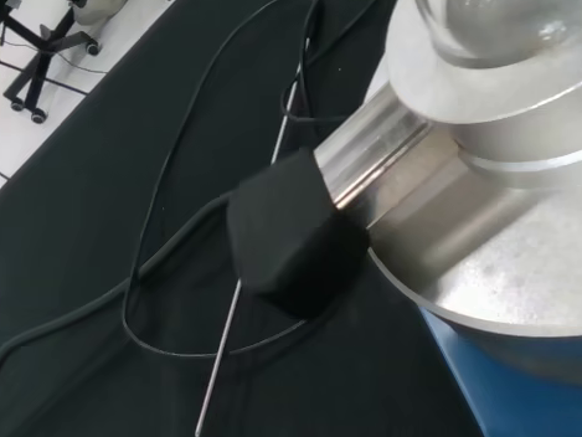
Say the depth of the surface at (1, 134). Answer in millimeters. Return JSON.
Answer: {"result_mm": 3286}
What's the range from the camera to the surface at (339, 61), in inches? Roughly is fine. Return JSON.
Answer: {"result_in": 17}
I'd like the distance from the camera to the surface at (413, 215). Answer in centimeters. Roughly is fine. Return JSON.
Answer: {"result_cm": 18}
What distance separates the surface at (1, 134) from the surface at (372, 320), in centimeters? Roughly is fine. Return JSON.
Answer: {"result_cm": 326}
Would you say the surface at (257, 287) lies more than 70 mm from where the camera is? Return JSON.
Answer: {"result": true}
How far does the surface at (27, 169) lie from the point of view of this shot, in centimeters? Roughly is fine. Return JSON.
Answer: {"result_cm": 69}
